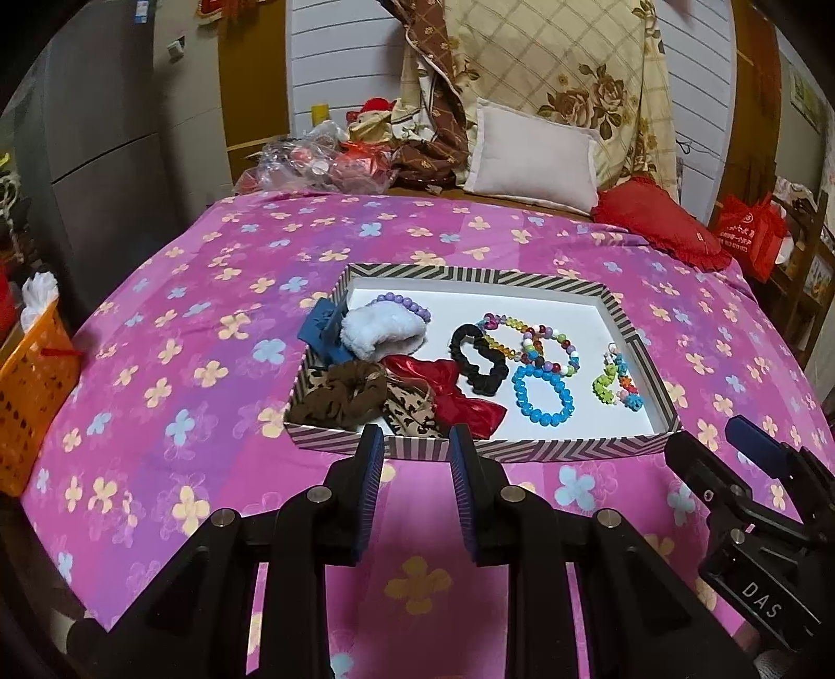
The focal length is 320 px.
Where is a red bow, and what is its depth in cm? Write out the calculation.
Position in the image: (482, 416)
Opposite edges: (406, 355), (491, 434)
Size in the image = sqrt((491 - 406)^2 + (434 - 355)^2) = 116 px
True size: about 9.6 cm
Distance from the camera = focal length * true size / size in the image = 320 * 9.6 / 116 = 26.5 cm
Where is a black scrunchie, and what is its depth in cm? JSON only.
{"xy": [485, 385], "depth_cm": 27.5}
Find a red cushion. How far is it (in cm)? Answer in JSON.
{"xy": [639, 206], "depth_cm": 64.3}
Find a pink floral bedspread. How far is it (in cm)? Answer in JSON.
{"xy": [169, 430], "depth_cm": 23.5}
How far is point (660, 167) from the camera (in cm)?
70.7
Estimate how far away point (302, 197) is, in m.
0.703
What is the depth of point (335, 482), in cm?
8.6
